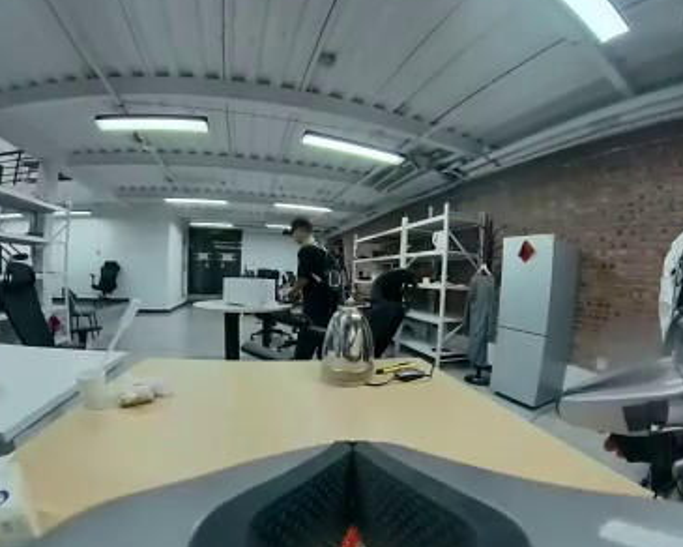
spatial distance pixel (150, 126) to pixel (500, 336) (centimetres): 391
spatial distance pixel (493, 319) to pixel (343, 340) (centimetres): 246
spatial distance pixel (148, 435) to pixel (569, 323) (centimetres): 306
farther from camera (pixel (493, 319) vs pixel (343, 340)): pixel (493, 319)
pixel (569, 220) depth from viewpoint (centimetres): 235
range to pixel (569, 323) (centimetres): 217
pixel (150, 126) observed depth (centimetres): 235
